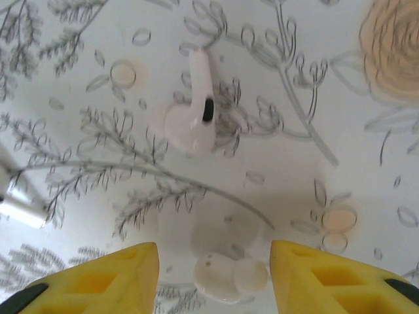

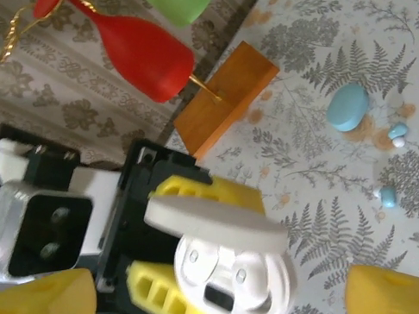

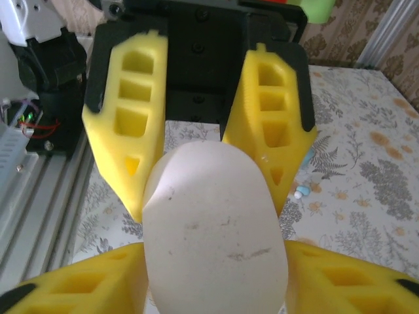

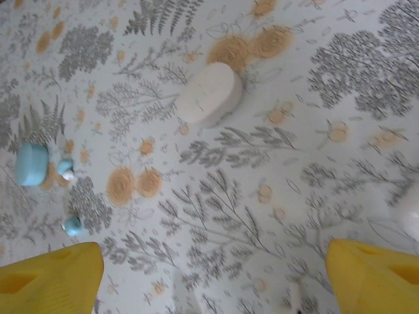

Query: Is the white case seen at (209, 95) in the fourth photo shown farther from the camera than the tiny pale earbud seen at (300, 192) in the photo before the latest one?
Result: no
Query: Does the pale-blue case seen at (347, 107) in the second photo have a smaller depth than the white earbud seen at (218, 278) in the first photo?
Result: no
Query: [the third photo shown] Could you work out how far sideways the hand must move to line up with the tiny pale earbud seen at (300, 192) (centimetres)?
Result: right by 14.1
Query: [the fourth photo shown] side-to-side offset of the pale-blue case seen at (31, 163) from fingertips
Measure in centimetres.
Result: left by 23.6
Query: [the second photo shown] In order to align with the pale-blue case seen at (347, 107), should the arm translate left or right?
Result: right
